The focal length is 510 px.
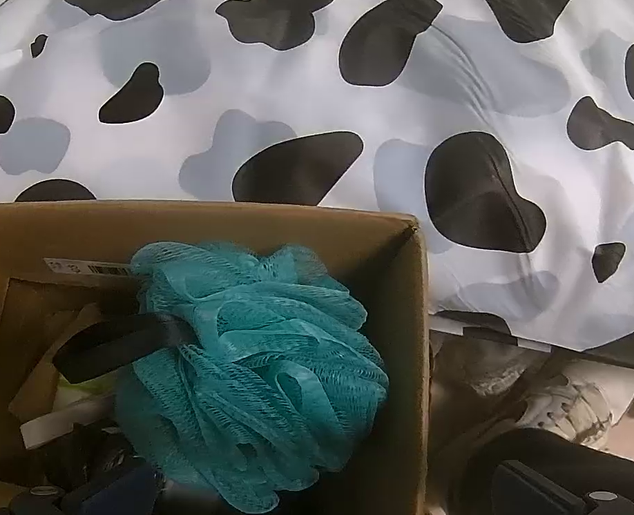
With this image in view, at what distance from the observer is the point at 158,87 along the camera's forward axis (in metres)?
0.27

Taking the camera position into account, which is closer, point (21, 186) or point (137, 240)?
point (137, 240)

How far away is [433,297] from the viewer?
0.895ft

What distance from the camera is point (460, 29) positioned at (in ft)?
0.89

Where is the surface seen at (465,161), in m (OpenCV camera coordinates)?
(0.074, -0.050, 0.252)

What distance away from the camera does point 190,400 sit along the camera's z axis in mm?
177

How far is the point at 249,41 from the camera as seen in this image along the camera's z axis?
26.9 centimetres

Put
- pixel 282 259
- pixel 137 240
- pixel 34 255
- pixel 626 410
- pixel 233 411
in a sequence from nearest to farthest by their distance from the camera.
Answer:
1. pixel 233 411
2. pixel 282 259
3. pixel 137 240
4. pixel 34 255
5. pixel 626 410

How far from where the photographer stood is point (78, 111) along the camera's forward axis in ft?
0.88

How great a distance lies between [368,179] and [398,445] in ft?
0.43

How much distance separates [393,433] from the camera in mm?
189

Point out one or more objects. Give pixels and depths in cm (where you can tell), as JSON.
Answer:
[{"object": "cow-print duvet", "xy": [401, 87], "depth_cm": 26.2}, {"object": "teal mesh bath pouf", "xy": [257, 370]}, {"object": "open brown cardboard box", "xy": [405, 384], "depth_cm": 18.8}]

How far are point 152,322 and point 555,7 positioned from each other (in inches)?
11.74

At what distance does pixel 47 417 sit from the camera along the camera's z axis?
26.9 centimetres

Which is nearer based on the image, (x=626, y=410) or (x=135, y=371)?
(x=135, y=371)

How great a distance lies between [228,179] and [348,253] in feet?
0.25

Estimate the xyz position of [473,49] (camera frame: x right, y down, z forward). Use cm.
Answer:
(8.5, -11.8, 26.2)

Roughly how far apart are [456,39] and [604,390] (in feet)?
1.16
